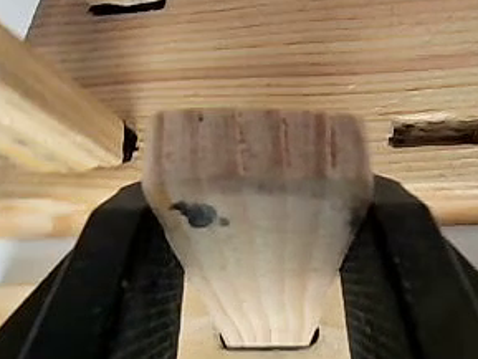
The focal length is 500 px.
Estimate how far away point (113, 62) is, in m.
0.206
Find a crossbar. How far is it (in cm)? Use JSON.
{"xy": [262, 201], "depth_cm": 7.1}
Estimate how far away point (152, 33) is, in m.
0.212
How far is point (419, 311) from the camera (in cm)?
6.1
